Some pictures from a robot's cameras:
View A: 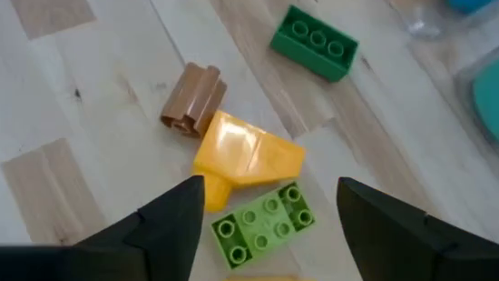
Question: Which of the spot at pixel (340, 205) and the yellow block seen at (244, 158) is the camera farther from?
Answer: The yellow block seen at (244, 158).

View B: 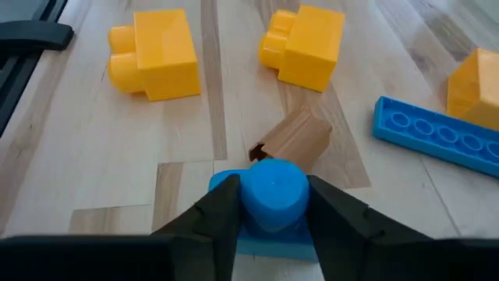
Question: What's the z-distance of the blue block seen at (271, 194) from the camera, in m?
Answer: Approximately 0.087 meters.

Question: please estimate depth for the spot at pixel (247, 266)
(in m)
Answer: Approximately 0.131 meters.

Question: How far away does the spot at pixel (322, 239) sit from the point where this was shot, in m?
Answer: Approximately 0.084 meters.

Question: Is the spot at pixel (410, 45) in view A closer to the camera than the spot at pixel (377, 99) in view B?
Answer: No.

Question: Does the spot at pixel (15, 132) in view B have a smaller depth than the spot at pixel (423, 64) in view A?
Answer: Yes.

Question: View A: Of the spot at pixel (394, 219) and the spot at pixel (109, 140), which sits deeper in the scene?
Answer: The spot at pixel (109, 140).

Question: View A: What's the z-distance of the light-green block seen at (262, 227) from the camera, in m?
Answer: Approximately 0.180 meters.

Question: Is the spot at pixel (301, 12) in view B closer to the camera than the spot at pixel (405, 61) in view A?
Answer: Yes.

